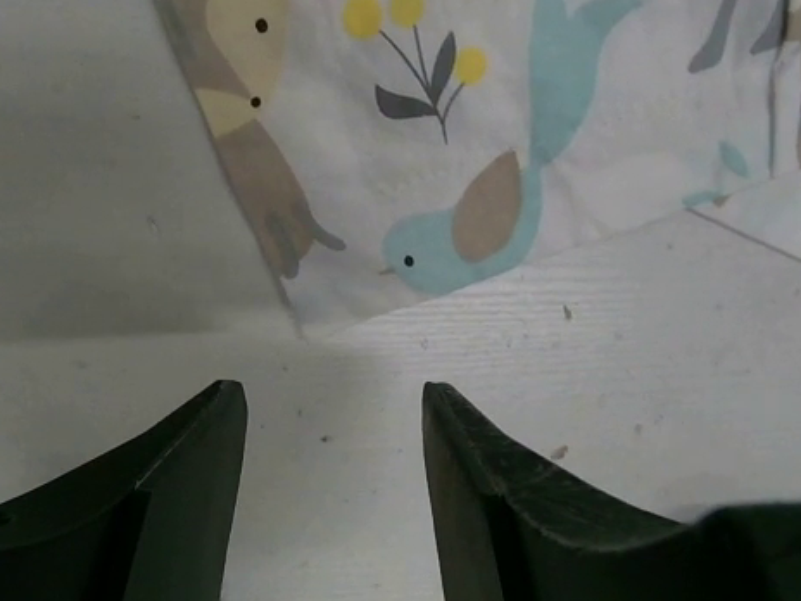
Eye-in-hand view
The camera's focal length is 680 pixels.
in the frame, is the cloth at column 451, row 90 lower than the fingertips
no
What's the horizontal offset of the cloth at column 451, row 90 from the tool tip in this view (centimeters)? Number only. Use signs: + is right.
2.7
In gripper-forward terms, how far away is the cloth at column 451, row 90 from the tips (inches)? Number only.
2.0
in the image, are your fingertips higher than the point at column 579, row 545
yes
